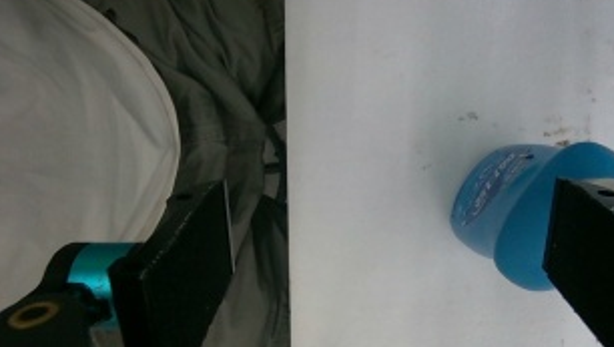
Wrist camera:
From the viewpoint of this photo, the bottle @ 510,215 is 21.7 cm away.
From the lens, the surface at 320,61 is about 38.8 cm away.
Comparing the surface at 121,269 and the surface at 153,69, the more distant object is the surface at 153,69.
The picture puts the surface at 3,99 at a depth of 28.0 cm.
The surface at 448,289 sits 37.2 cm from the camera.
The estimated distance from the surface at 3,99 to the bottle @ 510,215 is 30.4 cm.
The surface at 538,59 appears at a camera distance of 35.8 cm.
